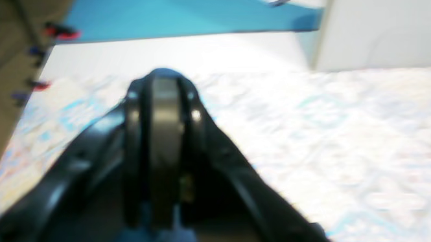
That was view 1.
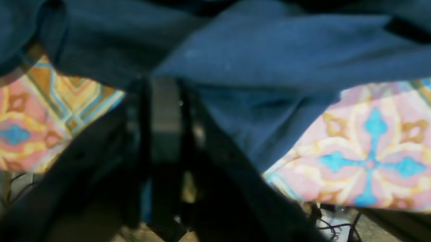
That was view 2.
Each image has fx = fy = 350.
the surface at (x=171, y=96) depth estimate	11 centimeters
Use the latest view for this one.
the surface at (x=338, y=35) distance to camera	19 centimeters
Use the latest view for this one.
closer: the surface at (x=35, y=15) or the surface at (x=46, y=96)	the surface at (x=35, y=15)
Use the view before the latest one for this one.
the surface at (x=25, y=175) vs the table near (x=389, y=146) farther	the table near (x=389, y=146)
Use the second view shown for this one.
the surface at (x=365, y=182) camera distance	23 centimeters
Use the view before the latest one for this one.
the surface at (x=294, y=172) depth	63 centimeters
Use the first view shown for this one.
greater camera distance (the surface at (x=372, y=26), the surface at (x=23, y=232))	the surface at (x=372, y=26)
